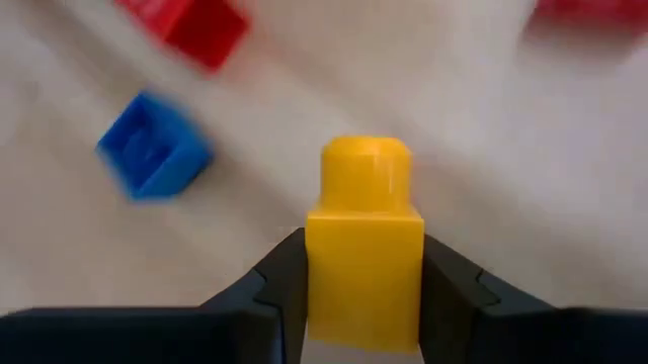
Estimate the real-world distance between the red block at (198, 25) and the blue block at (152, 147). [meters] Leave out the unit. 0.050
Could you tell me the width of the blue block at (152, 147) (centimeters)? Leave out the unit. 3.7
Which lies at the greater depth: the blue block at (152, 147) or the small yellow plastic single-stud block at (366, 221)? blue block
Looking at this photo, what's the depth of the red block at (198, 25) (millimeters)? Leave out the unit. 125
